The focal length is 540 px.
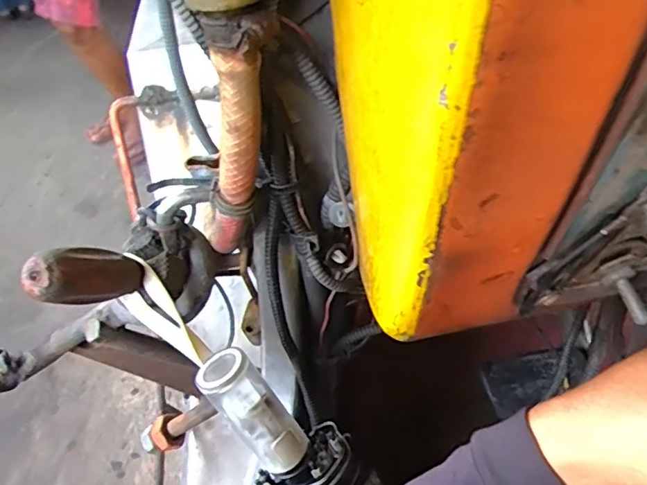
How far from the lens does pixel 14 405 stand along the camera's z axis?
51.72 inches

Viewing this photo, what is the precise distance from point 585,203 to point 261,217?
0.20m

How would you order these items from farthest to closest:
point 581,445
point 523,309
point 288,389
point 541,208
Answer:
point 288,389
point 523,309
point 581,445
point 541,208

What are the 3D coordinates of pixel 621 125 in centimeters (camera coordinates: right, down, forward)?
(7.5, -3.0, 13.6)

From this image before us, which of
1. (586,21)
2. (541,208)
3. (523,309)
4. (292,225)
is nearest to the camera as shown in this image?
(586,21)

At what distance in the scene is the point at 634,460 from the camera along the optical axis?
0.17 metres

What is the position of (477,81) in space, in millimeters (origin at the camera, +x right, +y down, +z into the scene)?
(32, -34, 114)

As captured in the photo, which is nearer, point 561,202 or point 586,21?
point 586,21

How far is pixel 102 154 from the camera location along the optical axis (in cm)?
207.3

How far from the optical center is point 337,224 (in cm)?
30.3

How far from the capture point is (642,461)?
0.542ft

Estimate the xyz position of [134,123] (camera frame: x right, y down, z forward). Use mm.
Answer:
(-244, -153, 695)

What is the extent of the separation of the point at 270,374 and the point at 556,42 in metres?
0.31

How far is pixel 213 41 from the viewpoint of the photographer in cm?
21.7

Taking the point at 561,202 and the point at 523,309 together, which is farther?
the point at 523,309

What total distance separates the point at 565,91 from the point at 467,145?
2.4 cm

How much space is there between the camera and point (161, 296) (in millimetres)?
309

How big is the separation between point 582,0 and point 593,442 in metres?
0.14

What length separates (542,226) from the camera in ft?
0.55

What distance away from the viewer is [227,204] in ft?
0.91

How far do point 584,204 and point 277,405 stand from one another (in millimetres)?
220

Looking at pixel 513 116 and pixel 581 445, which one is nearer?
pixel 513 116

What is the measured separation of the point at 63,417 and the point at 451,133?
1.43m
